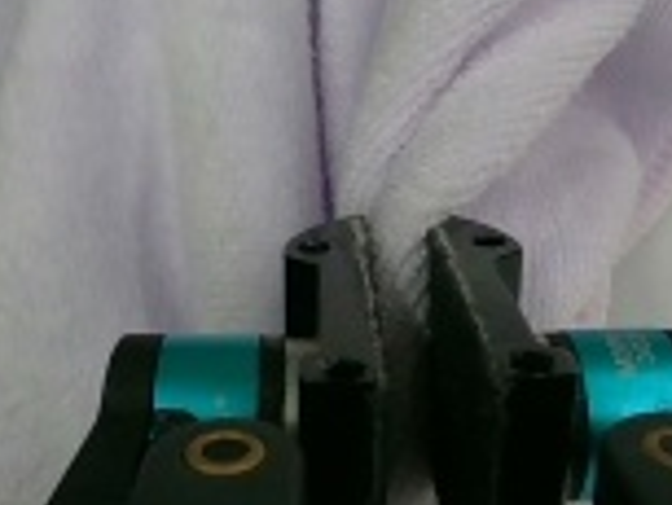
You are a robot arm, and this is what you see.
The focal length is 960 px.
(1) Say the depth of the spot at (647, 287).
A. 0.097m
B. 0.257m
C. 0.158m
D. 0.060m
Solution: C
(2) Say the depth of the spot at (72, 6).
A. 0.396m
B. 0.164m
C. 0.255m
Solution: B
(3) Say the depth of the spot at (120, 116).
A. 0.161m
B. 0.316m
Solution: A
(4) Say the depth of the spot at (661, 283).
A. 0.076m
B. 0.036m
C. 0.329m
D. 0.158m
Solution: D
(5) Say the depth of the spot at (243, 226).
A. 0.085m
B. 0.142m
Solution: B
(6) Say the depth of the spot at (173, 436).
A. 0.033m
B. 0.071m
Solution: B
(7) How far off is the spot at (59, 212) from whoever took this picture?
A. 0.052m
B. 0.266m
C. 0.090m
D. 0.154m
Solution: D
